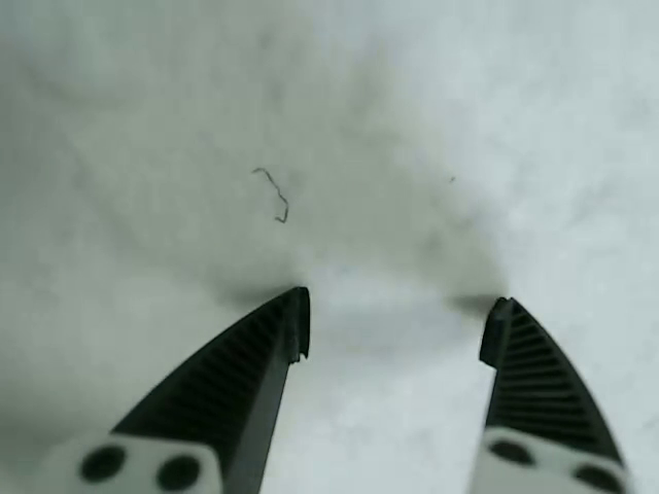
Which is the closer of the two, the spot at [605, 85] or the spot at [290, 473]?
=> the spot at [605, 85]
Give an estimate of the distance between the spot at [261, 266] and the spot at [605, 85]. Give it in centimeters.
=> approximately 9.1 centimeters
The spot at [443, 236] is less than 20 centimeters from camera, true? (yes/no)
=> yes
